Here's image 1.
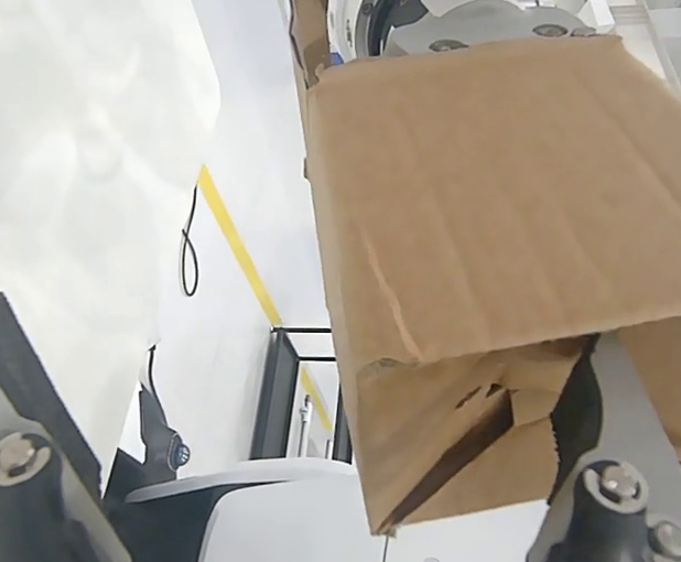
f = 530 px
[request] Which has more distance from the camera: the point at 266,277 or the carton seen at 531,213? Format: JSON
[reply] {"answer": "point at 266,277"}
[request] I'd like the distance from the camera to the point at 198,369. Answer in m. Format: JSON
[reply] {"answer_m": 1.8}
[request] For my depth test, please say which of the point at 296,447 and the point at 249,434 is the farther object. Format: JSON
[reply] {"answer": "point at 296,447"}
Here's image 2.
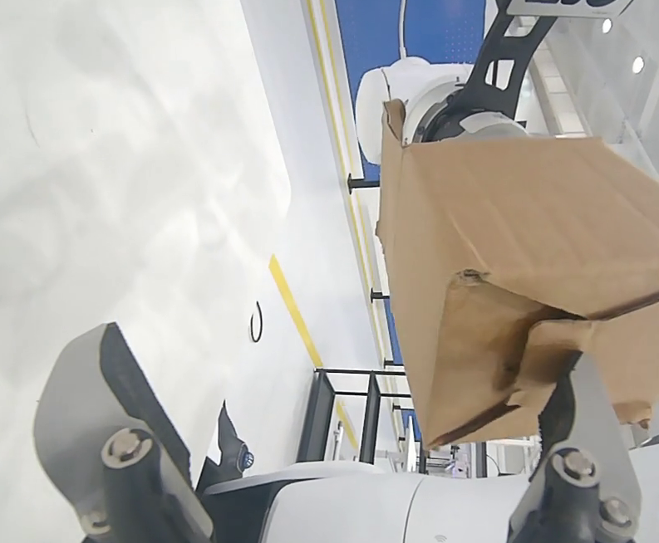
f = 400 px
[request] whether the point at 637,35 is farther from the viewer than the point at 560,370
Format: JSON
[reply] {"answer": true}
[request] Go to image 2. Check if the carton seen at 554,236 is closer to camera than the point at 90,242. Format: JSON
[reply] {"answer": true}
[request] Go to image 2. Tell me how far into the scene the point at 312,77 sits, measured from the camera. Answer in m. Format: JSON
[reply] {"answer_m": 2.7}
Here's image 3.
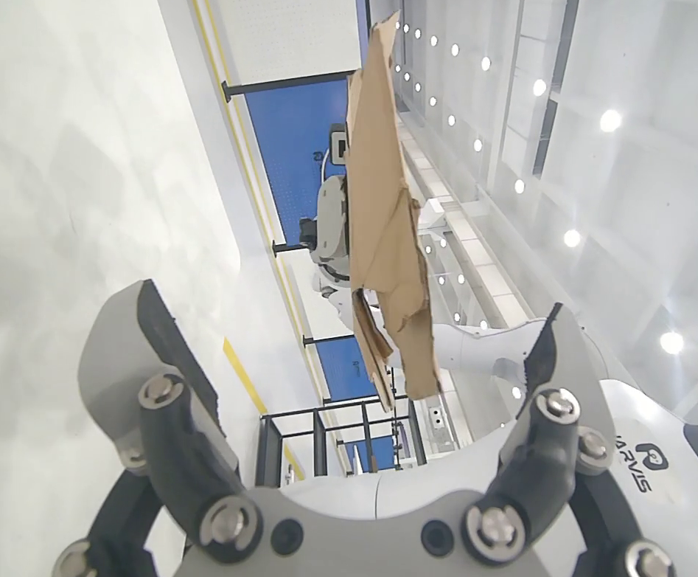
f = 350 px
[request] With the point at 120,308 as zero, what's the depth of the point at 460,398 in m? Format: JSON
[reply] {"answer_m": 5.6}
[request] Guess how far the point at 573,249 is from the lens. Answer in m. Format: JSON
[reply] {"answer_m": 4.4}
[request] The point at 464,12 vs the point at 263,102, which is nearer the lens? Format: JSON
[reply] {"answer": "point at 263,102"}
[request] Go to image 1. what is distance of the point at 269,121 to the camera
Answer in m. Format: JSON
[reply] {"answer_m": 2.6}
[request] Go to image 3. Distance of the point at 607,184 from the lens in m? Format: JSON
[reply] {"answer_m": 3.8}
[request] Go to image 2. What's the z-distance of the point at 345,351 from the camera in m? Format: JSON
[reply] {"answer_m": 3.3}
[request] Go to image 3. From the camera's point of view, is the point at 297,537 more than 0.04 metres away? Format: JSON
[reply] {"answer": true}
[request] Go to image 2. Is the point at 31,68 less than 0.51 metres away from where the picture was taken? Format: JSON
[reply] {"answer": true}
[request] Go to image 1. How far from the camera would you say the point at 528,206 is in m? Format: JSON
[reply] {"answer_m": 0.1}
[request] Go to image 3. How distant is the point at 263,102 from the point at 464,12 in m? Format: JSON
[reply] {"answer_m": 4.7}
